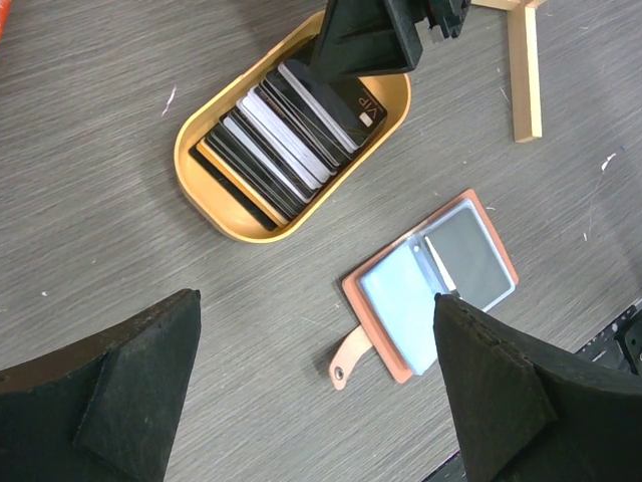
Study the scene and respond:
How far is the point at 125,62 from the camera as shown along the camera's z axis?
0.310 metres

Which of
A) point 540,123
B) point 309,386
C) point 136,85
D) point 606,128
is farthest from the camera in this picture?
point 606,128

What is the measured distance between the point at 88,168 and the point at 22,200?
0.151ft

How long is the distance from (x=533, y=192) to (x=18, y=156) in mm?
435

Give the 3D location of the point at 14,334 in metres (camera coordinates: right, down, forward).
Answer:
(-0.201, 0.061, 0.281)

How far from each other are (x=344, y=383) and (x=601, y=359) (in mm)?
299

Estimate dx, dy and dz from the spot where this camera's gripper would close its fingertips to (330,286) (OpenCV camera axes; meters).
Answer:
(0.010, 0.018, 0.205)

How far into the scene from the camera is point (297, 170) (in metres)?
0.326

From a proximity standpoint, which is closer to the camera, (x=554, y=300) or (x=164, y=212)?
(x=164, y=212)

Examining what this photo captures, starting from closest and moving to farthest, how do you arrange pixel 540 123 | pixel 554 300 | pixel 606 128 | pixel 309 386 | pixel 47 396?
pixel 47 396 → pixel 309 386 → pixel 540 123 → pixel 554 300 → pixel 606 128

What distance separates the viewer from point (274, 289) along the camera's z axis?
1.111 feet

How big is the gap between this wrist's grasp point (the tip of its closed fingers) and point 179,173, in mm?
169

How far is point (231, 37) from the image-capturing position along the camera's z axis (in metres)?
0.337

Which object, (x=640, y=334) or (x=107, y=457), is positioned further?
(x=640, y=334)

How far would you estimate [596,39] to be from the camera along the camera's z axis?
466 mm

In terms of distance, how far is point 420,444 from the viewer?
37.6cm

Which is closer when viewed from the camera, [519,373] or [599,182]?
[519,373]

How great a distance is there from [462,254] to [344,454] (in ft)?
0.640

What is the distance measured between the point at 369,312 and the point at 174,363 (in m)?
0.249

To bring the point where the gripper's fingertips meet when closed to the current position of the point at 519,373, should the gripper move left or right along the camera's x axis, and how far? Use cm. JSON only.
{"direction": "right", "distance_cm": 4.0}

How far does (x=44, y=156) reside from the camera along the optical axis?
0.956ft

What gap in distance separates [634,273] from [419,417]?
11.79 inches

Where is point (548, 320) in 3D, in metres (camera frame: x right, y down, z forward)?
(0.226, 0.079, 0.427)

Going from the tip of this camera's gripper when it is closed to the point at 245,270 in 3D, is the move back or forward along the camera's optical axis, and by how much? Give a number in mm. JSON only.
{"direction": "forward", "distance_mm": 183}

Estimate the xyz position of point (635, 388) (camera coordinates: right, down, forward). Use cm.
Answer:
(4.3, 2.0, 5.8)

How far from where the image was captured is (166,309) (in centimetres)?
11.9

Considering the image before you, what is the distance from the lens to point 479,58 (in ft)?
1.357
